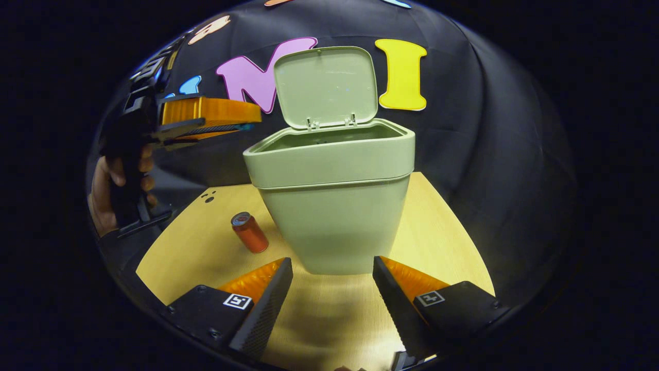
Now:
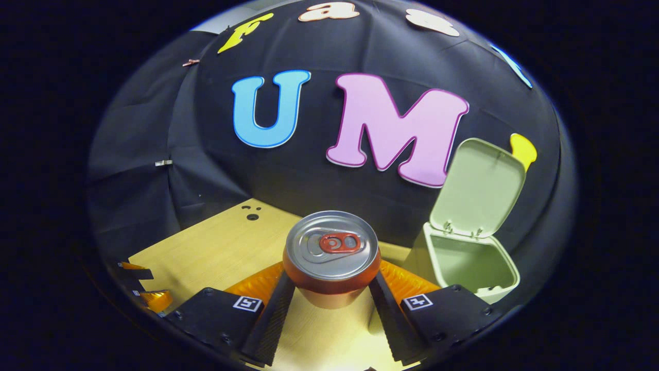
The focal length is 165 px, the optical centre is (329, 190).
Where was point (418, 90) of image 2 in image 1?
[273, 48]
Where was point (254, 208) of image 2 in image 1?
[210, 193]
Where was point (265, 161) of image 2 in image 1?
[198, 148]
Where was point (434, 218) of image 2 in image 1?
[292, 121]
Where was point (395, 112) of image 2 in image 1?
[259, 70]
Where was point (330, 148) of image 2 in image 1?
hidden
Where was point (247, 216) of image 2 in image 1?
[205, 201]
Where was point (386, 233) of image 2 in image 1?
hidden
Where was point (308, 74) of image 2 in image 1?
[199, 77]
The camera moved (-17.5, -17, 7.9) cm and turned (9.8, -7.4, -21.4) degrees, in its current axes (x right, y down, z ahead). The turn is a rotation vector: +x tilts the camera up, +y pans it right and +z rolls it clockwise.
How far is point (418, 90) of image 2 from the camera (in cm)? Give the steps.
Same point in image 1: (273, 48)
Lens distortion: too large to triangulate
Depth by eye ≈ 29.2 cm
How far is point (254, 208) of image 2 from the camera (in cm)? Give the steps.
Same point in image 1: (210, 193)
Lens distortion: too large to triangulate
Depth by eye ≈ 74.2 cm
